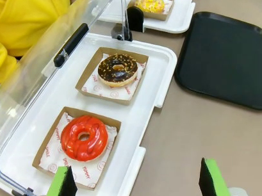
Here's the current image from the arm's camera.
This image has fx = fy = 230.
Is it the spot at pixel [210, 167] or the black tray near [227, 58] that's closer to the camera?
The spot at pixel [210, 167], I think.
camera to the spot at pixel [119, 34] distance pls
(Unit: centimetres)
I'd say 58.4 cm.
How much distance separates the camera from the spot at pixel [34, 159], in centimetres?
40.6 cm or so.
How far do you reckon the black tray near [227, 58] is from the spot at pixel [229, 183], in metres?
About 0.337 m.
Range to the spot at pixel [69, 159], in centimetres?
Looks like 42.4 cm.
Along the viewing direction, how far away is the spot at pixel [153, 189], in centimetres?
Roughly 39.5 cm.
